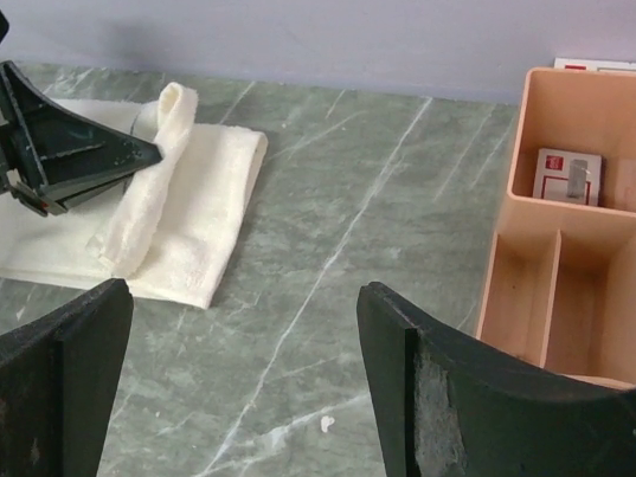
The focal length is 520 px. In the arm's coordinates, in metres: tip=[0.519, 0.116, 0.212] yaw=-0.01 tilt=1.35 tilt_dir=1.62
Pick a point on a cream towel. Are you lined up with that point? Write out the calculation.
Cream towel: at (207, 202)
Going straight down, the gripper lands at: (334, 400)
Gap right in the picture ~ -0.088 m
Gap up in the picture ~ 0.149 m
Picture right, in the arm's axes = (cos(yaw), sin(yaw)) = (cos(-0.01), sin(-0.01)) = (1.000, -0.010)
Picture up, in the arm's axes = (-sin(yaw), cos(yaw)) = (0.010, 1.000)
Move = gap right * picture right + gap up * picture up = -0.088 * (1.000, -0.010) + 0.149 * (0.010, 1.000) = (-0.087, 0.150) m
New position = tip + move = (0.519, 0.116) + (-0.087, 0.150) = (0.432, 0.266) m
Distance to move = sqrt((-0.087)**2 + 0.150**2) = 0.173 m
Lined up (within 0.02 m)? 0.173 >= 0.02, so no
